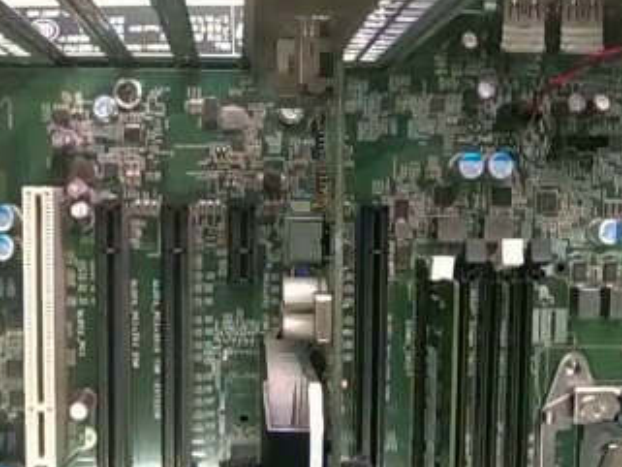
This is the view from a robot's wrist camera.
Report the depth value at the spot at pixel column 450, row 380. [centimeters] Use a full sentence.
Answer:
The spot at pixel column 450, row 380 lies at roughly 24.9 centimeters from the camera.
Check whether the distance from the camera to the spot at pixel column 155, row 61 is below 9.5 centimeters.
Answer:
No
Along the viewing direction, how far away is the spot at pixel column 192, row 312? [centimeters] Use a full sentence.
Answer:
From the viewpoint of this photo, the spot at pixel column 192, row 312 is 24.1 centimeters away.
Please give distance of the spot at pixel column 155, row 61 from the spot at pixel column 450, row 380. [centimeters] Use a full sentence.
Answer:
Going straight from the spot at pixel column 155, row 61 to the spot at pixel column 450, row 380 covers 13.8 centimeters.
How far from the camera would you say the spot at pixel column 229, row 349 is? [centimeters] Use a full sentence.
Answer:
The depth of the spot at pixel column 229, row 349 is 24.2 centimeters.
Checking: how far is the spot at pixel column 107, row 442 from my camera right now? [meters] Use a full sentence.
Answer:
The spot at pixel column 107, row 442 sits 0.237 meters from the camera.
